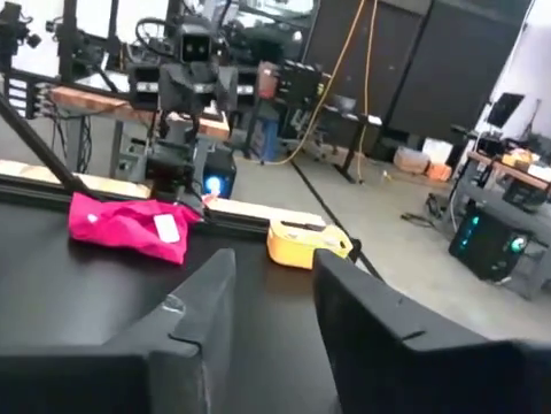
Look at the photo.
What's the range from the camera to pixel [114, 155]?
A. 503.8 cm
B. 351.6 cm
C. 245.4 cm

C

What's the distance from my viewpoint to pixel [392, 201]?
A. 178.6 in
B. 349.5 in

A

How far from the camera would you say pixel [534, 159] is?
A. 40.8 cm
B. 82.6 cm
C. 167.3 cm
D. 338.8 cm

D

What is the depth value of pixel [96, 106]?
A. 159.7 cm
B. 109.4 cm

A

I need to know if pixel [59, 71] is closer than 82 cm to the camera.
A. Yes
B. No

B

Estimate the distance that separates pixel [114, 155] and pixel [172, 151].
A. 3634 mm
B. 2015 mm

B

